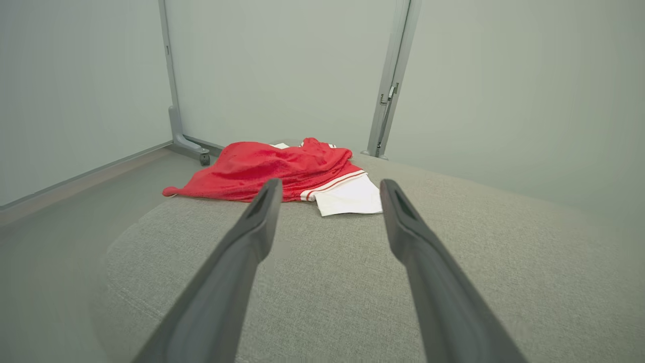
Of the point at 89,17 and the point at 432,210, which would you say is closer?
the point at 432,210

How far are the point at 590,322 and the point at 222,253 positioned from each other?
376 mm

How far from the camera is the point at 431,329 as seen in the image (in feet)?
0.199

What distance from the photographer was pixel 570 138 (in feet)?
2.087

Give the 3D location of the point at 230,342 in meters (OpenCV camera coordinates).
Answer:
(-0.024, 0.043, 0.062)

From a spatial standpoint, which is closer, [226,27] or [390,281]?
[390,281]

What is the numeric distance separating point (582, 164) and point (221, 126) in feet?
3.951

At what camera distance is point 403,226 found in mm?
79

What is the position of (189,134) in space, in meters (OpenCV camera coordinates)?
(-0.604, -0.185, 1.101)

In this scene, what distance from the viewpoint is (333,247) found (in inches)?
11.74

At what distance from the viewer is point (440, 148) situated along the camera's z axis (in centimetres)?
78.2

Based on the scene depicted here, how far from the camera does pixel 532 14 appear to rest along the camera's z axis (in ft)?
1.852

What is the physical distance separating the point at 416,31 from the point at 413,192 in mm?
509

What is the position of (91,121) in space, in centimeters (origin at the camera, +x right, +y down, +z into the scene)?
(-78.2, -18.3, 79.9)

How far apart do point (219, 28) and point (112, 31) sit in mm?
344

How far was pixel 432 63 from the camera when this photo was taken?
692mm

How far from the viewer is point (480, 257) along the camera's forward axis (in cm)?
29.9

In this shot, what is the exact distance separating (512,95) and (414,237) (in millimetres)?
789

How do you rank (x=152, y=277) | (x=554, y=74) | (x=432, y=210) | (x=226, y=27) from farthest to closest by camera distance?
(x=226, y=27) > (x=554, y=74) > (x=432, y=210) > (x=152, y=277)

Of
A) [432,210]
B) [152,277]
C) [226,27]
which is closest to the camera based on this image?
[152,277]

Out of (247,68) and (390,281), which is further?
(247,68)

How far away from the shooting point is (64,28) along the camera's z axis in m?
0.664

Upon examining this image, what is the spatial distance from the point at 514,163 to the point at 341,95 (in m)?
0.562
